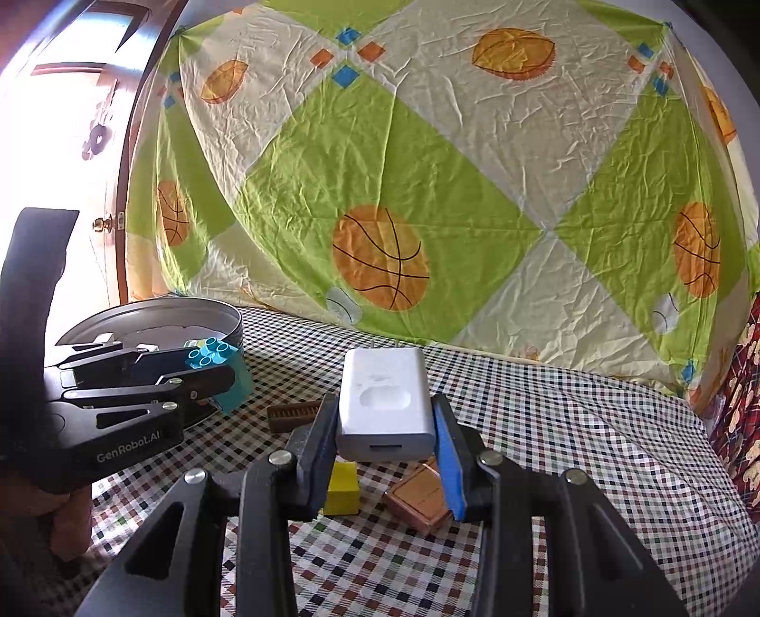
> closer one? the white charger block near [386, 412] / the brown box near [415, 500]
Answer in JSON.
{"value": "white charger block"}
